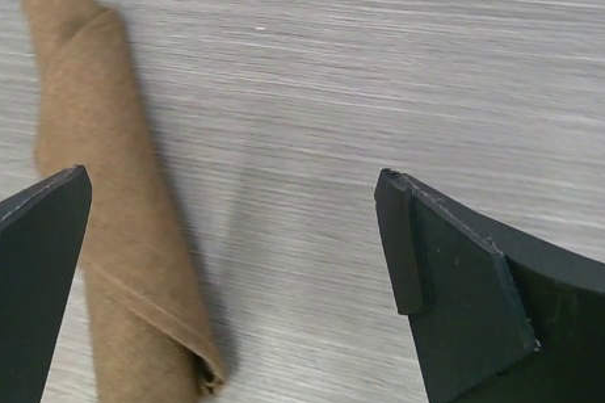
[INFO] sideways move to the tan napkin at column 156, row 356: Left: 3.8 centimeters
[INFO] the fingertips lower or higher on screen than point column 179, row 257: Higher
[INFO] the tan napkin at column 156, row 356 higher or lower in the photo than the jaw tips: Lower
